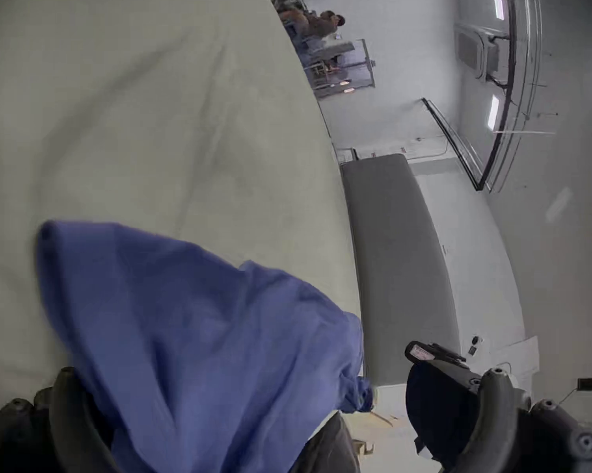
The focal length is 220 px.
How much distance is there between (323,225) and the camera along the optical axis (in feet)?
1.841

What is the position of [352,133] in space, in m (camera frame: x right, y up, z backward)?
(2.097, 3.781, -7.552)

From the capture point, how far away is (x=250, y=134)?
23.7 cm

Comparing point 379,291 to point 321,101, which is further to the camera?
point 321,101

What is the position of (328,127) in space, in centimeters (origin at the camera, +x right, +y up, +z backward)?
(118.4, 387.8, -740.4)

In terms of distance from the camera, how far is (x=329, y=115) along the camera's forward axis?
7038 mm

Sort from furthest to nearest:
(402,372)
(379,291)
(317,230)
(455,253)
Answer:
(455,253)
(379,291)
(402,372)
(317,230)

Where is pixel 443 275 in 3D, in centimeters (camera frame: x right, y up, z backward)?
(76.2, -18.4, -99.3)

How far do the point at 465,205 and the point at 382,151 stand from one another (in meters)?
3.553

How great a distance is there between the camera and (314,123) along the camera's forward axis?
82.2 cm

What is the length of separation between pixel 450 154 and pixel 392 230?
8039 millimetres

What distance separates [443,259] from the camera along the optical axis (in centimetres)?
104.6

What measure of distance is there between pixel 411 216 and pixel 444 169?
8079mm

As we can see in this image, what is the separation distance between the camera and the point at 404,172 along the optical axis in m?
1.387

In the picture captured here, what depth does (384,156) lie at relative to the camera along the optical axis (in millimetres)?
1513

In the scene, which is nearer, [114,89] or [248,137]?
[114,89]

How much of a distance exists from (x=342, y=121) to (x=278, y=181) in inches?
319.48

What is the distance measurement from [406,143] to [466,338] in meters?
6.939

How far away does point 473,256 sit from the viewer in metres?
5.626

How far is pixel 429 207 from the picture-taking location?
685.9 cm

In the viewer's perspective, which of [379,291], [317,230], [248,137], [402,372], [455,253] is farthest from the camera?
[455,253]

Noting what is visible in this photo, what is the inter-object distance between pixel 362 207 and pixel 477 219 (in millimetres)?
7352

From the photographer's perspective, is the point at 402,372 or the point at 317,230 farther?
the point at 402,372
